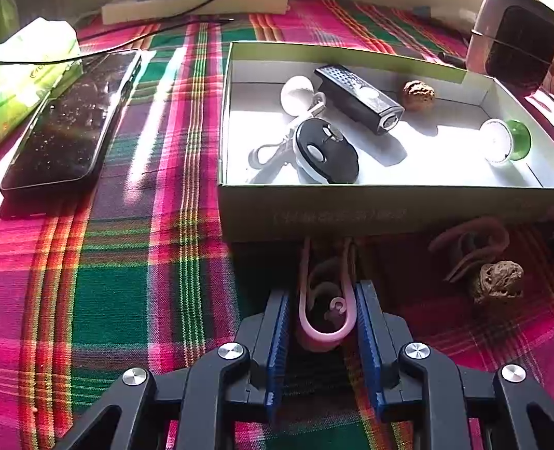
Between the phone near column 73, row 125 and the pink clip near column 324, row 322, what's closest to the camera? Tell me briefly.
The pink clip sits closer.
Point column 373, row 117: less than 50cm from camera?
yes
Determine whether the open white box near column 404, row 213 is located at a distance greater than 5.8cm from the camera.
yes
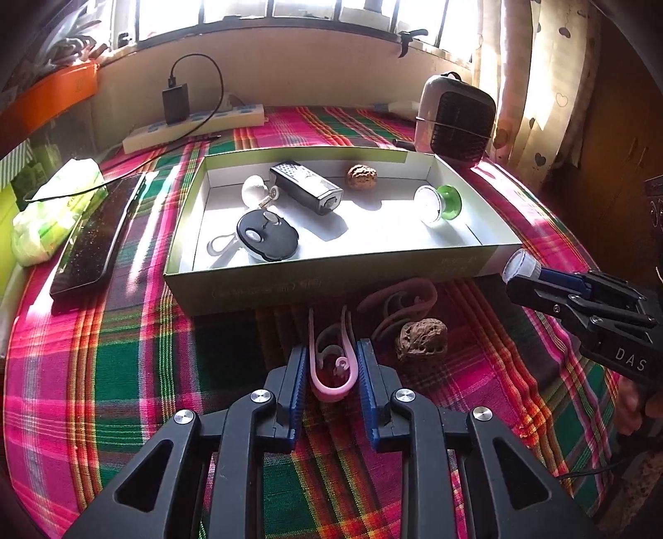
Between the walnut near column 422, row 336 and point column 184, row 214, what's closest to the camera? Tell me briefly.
The walnut near column 422, row 336 sits closer.
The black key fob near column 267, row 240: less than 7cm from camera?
no
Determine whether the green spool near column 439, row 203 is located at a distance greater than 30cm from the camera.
no
